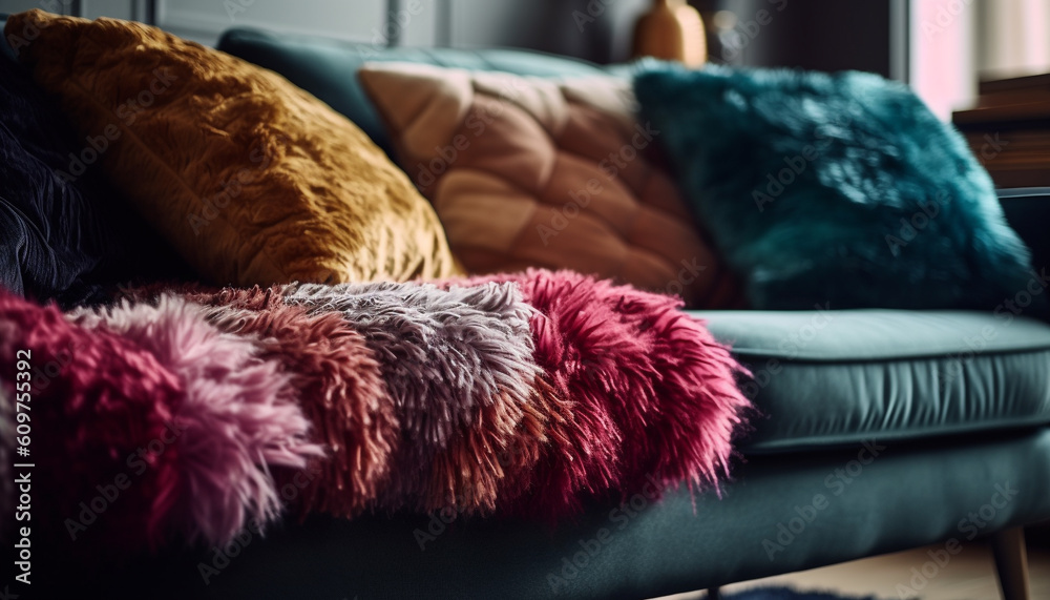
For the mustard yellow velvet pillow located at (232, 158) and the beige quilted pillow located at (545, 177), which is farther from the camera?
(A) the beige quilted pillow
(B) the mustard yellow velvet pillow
A
